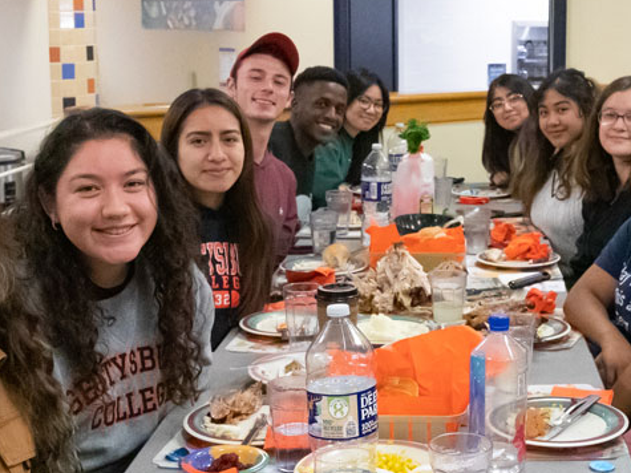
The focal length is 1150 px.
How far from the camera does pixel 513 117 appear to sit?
18.4 feet

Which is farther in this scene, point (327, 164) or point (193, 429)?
point (327, 164)

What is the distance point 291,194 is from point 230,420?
7.94 ft

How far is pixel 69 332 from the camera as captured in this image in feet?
7.65

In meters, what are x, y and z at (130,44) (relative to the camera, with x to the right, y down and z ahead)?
(-1.45, -1.52, 9.43)

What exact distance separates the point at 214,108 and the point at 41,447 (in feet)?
4.68

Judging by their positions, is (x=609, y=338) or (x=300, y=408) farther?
(x=609, y=338)

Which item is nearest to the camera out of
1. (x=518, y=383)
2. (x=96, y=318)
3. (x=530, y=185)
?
(x=518, y=383)

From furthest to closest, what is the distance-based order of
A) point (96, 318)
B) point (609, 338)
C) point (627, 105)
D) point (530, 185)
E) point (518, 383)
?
point (530, 185)
point (627, 105)
point (609, 338)
point (96, 318)
point (518, 383)

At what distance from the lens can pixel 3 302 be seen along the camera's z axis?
1999 millimetres

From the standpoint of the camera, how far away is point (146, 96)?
9.39 meters

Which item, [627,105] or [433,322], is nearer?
[433,322]

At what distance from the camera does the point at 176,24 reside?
8998 mm

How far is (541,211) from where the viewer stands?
14.9 feet

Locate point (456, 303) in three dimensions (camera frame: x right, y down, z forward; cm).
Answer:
(37, 18, 302)

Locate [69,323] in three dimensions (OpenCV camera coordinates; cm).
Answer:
(-48, 17, 234)

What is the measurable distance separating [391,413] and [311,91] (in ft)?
10.9

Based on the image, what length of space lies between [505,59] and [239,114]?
6.15 meters

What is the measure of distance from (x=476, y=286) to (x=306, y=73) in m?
2.11

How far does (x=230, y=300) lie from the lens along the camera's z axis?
3286 mm

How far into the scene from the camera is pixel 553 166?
478 cm

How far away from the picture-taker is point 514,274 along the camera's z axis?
3.72m

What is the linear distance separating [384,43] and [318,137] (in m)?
3.07
